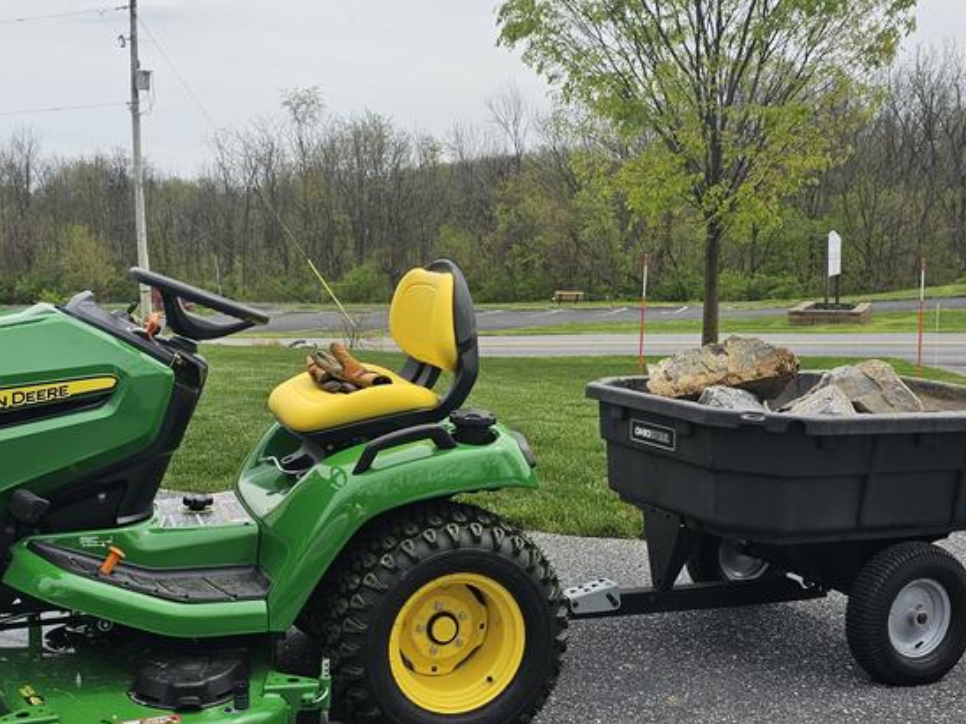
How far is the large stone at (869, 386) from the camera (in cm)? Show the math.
Opposite edges: (816, 386), (906, 384)
Physical size ≈ 32.8 cm
Size in pixels = √((906 - 816)² + (386 - 384)²) = 90 px
Focal length ≈ 1110 px
Distance = focal length · physical size / size in pixels = 1110 · 32.8 / 90 = 404.5 cm
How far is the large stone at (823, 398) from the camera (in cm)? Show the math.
Opposite edges: (778, 408), (855, 408)
Physical size ≈ 26.7 cm
Size in pixels = 855 - 778 = 77 px
Distance = focal length · physical size / size in pixels = 1110 · 26.7 / 77 = 384.9 cm
